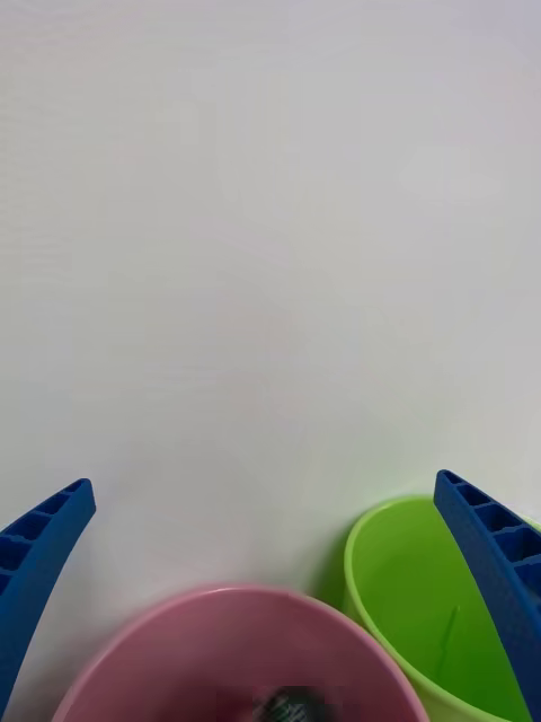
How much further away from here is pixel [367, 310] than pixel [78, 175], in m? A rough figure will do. approximately 0.09 meters
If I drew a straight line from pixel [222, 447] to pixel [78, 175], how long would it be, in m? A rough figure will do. approximately 0.14 meters
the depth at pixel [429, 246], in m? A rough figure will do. approximately 0.26 meters
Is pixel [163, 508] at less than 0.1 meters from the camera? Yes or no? no
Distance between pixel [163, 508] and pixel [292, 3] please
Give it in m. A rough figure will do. approximately 0.23 meters
